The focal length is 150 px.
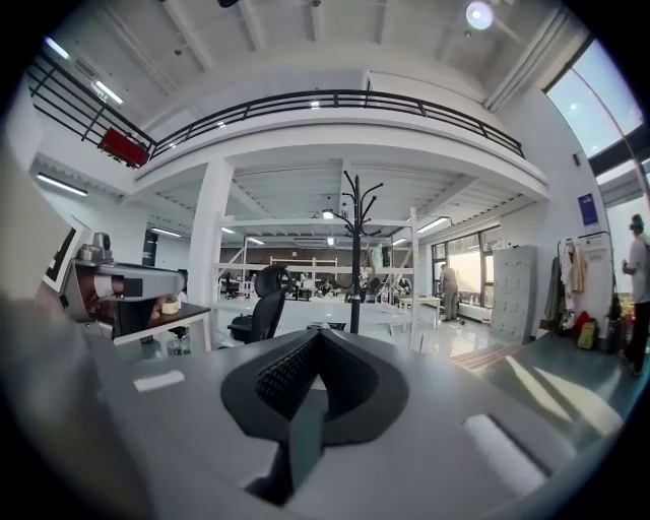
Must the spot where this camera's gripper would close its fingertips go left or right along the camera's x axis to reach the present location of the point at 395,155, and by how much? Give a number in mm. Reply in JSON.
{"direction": "right", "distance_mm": 757}

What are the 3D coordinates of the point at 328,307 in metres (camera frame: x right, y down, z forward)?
(0.042, 0.570, 1.635)

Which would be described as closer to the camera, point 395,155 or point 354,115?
point 354,115

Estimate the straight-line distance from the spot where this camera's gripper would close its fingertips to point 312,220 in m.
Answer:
1.269

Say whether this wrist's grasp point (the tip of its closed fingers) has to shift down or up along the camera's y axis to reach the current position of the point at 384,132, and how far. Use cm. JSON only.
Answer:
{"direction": "up", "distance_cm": 131.3}

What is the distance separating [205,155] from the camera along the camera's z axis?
1.393 meters

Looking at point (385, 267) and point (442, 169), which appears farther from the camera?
point (442, 169)

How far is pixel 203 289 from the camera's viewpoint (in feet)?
4.139

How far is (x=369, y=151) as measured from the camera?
1.370m

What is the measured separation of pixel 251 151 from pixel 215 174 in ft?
1.527

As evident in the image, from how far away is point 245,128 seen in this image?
1270 millimetres

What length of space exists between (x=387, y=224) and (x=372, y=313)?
82.5 cm

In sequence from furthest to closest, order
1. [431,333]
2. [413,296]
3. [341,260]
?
[341,260] > [431,333] > [413,296]

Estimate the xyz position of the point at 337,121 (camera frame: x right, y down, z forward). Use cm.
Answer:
(13.1, -135.6, 125.9)

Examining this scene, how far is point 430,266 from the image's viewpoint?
4.608m

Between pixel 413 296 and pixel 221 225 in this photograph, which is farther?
pixel 221 225

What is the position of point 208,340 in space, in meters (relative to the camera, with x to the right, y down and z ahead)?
(-1.003, 0.740, 1.040)

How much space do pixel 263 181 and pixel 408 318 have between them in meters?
2.774

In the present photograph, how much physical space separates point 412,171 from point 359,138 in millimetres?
1171

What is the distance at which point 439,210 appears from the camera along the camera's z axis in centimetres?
309.1

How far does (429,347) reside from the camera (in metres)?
2.188

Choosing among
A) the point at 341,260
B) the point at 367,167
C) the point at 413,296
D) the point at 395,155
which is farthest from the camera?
the point at 341,260

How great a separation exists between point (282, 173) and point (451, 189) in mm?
2821

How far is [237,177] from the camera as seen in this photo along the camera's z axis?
2164 millimetres

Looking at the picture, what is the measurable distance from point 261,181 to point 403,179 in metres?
2.345

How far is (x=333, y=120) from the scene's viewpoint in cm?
124.8

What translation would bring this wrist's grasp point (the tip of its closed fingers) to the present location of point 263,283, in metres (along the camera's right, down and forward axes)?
(-0.288, 0.085, 0.599)
